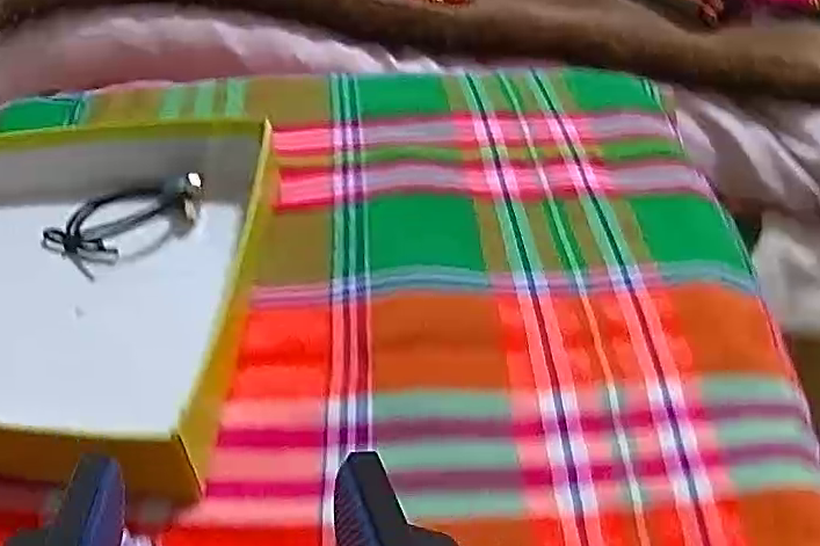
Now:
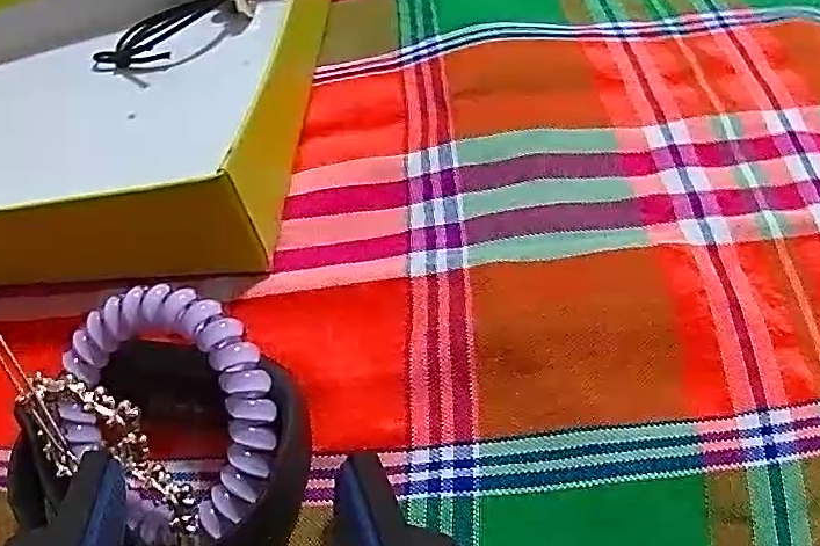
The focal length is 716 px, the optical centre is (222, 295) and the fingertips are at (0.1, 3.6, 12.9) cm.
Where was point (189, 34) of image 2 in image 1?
[138, 232]
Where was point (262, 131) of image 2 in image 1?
[210, 383]
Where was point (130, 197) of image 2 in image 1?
[86, 439]
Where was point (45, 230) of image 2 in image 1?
[6, 443]
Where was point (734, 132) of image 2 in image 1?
[618, 402]
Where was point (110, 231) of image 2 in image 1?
[63, 453]
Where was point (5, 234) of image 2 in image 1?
out of view
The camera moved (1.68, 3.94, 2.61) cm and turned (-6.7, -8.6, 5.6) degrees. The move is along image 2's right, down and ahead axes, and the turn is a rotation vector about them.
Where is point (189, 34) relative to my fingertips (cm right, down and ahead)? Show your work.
Same point in image 1: (138, 232)
Lens distortion: too large to triangulate
Depth ≈ 26.2 cm
Right of the camera ≈ -1.3 cm
Down from the camera ≈ -10.1 cm
Offset = (right, down, depth) - fingertips = (-1.3, -10.1, 26.2) - (0.1, 3.6, 12.9) = (-1.4, -13.7, 13.3) cm
Between the fingers? no
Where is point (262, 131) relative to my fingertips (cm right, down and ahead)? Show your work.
Same point in image 1: (210, 383)
Lens distortion: small
Corrected for the turn = (210, 383) rotated by (6.7, 8.6, -5.6) degrees = (322, 295)
Parallax in y = 295 - 131 = 164 px
Pixels from centre = 295 - 295 = 0 px
Depth = (focal length · move down - pixels from centre · move ahead) / parallax = (716 · 3.94 - 0 · 2.61) / 164 = (2821.04 - 0) / 164 = 2821.04 / 164 = 17.2 cm
Right of the camera = (x - centre x) · depth / focal length = (262 - 222) · 17.2 / 716 = 1.0 cm
Down from the camera = (y - centre y) · depth / focal length = (131 - 295) · 17.2 / 716 = -3.9 cm
Offset = (right, down, depth) - fingertips = (1.0, -3.9, 17.2) - (0.1, 3.6, 12.9) = (0.9, -7.5, 4.3) cm
Between the fingers? no
